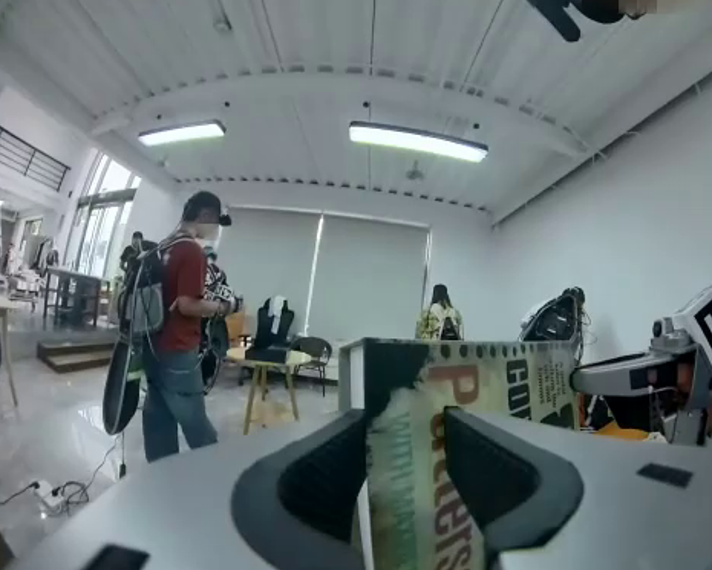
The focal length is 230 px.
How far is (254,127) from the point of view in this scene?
7.237 feet

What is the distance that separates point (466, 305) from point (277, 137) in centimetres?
326.8

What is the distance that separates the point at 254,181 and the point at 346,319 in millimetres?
2597

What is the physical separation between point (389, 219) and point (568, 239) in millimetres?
2332

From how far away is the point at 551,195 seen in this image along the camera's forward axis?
1.880 metres

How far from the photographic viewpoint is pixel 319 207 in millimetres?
3400

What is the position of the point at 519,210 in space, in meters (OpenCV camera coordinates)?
(2.119, -1.015, 2.498)

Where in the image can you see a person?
(176, 339)

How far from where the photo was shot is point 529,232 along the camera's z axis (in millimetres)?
2290

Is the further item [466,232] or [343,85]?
[466,232]

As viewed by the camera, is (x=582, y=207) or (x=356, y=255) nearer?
(x=582, y=207)

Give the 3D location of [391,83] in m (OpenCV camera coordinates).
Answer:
(0.206, -1.544, 1.438)

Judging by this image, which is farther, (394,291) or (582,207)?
(394,291)

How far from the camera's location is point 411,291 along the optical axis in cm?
330.7

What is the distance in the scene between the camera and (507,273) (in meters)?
2.694

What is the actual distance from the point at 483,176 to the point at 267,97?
2429 mm

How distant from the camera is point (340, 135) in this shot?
7.306 feet

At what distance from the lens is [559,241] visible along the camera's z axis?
1767mm
